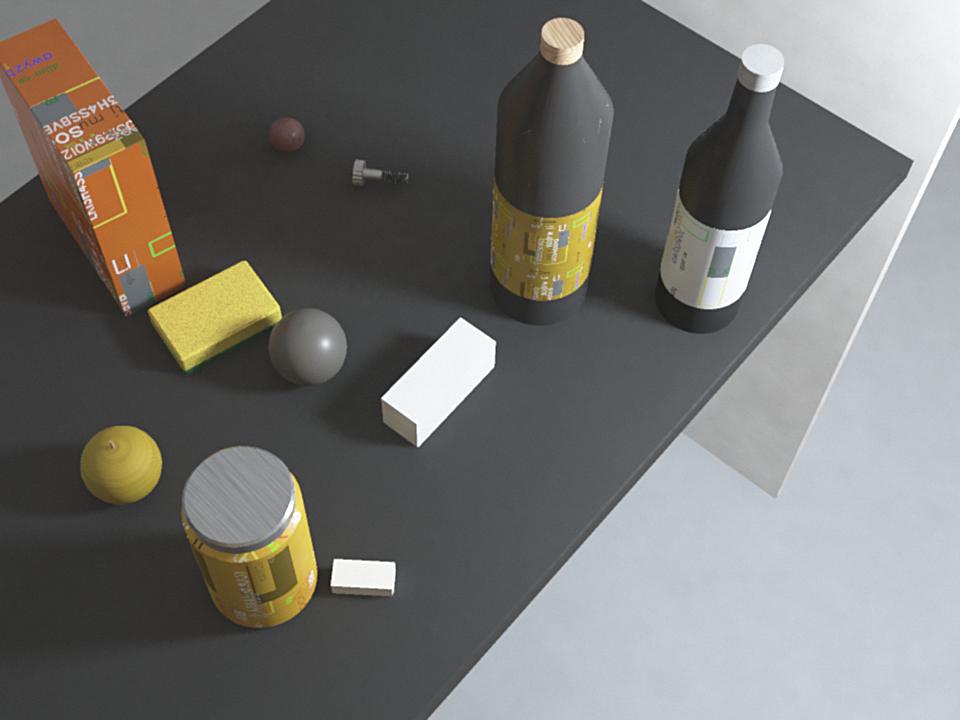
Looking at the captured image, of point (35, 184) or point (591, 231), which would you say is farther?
point (35, 184)

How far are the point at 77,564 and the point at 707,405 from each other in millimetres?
1088

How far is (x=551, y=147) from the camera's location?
99.6cm

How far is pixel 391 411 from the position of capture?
43.83 inches

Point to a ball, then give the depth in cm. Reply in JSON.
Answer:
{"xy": [307, 347], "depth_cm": 110.9}

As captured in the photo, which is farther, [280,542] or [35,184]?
[35,184]

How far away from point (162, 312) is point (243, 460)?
0.869 ft

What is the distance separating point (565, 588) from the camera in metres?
1.91

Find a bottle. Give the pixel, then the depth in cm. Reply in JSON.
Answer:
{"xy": [548, 180], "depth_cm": 102.5}

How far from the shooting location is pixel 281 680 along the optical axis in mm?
1023

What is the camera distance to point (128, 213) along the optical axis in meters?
1.09

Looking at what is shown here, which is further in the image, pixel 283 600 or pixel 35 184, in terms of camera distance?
pixel 35 184

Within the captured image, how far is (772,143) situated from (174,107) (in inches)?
23.85

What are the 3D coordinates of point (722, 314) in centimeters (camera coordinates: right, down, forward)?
(21.1, -4.0, 117.4)

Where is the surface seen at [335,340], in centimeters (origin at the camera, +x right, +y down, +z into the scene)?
(-12.0, -1.6, 112.2)

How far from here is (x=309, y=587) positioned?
1.04m

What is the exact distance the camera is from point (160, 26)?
8.092 ft

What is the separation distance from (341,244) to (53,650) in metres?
0.44

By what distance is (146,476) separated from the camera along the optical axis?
3.496 feet
